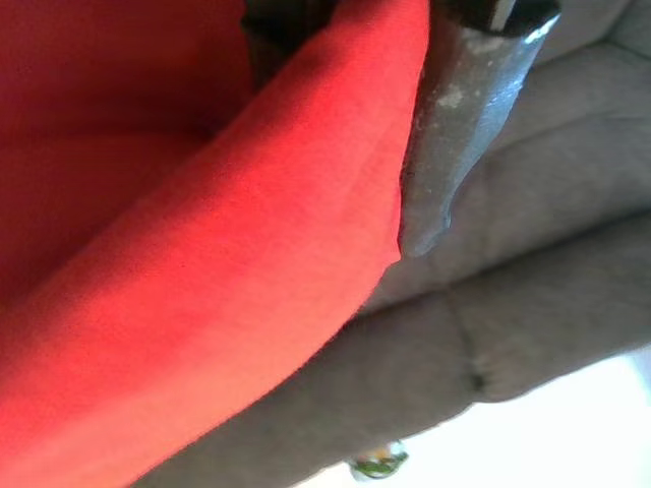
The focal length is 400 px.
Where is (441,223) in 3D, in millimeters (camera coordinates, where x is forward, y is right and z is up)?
(78, 22, 5)

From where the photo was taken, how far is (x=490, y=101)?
0.056 meters

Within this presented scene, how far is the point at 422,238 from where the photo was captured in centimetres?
8.0

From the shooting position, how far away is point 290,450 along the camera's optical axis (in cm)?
60.1

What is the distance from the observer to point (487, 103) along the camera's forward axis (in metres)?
0.056

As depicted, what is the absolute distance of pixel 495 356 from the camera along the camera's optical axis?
0.672m

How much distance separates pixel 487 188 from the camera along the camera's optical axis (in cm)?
71.6

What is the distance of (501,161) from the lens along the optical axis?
2.355ft

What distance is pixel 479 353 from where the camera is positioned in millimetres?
678

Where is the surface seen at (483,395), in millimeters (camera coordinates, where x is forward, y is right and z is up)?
(695, 271, -256)

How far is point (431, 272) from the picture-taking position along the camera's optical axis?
2.366 ft

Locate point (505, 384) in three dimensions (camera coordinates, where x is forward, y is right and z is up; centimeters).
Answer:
(68.1, 30.3, -23.2)
